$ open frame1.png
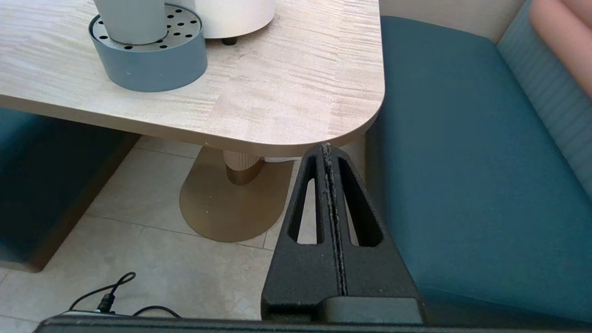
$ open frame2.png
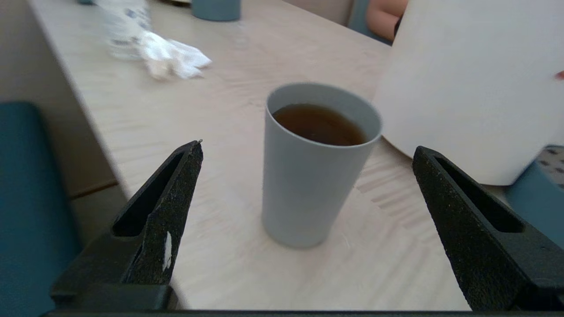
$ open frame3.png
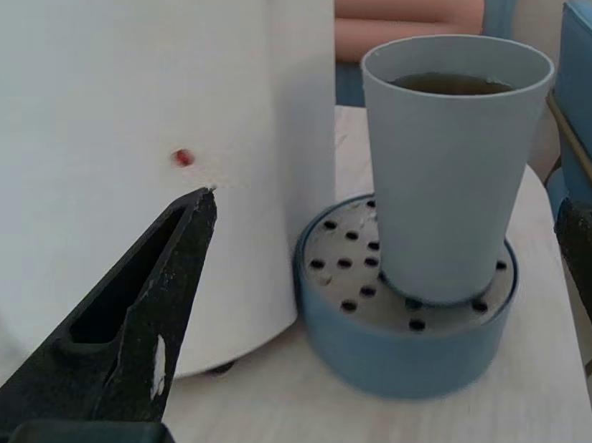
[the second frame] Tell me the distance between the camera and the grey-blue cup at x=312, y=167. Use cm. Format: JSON {"answer_cm": 18.0}
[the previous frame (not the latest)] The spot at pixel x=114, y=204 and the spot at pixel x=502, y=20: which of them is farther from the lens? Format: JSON {"answer": "spot at pixel x=114, y=204"}
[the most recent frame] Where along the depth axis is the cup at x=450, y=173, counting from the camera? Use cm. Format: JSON {"answer_cm": 19.5}
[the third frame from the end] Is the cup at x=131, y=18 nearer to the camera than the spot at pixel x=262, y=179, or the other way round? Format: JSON {"answer": "cup at x=131, y=18"}
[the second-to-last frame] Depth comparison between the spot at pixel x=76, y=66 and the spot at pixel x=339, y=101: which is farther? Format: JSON {"answer": "spot at pixel x=76, y=66"}
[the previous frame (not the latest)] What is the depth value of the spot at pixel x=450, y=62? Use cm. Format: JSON {"answer_cm": 28.2}
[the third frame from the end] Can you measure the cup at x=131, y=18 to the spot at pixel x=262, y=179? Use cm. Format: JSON {"answer_cm": 90.1}
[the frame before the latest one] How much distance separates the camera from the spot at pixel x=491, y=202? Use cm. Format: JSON {"answer_cm": 9.1}
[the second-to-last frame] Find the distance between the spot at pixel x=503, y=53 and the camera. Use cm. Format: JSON {"answer_cm": 24.7}
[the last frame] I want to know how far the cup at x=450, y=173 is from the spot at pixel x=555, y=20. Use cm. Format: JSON {"answer_cm": 109.0}
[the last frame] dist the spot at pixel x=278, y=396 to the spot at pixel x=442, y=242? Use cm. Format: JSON {"answer_cm": 13.0}
